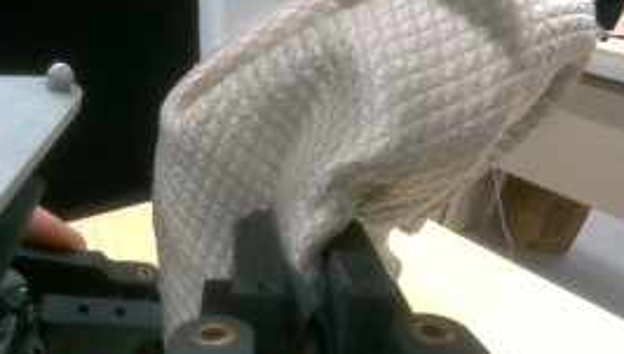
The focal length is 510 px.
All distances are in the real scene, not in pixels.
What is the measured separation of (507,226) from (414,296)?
165.9cm

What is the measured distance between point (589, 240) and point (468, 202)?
23.52 inches

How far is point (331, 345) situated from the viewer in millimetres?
77

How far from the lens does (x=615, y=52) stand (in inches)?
59.11

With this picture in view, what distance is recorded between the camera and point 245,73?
3.66 inches

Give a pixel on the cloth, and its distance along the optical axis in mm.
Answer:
[362, 113], 86 mm

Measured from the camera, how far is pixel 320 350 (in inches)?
3.29

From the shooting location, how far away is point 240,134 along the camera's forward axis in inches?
3.69

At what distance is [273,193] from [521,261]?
1973 millimetres

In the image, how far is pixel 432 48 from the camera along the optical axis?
85 millimetres

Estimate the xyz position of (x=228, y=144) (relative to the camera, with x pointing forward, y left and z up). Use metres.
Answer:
(0.094, 0.016, 0.006)

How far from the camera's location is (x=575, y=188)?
1.648m

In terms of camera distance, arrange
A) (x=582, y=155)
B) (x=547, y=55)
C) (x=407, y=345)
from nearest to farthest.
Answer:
(x=407, y=345), (x=547, y=55), (x=582, y=155)

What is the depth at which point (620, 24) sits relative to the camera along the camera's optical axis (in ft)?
5.809

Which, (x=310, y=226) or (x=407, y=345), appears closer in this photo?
(x=407, y=345)

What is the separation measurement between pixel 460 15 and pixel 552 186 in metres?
1.763

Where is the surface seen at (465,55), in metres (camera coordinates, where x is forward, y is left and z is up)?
(0.085, -0.023, 0.019)

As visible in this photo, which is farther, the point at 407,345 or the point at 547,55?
the point at 547,55
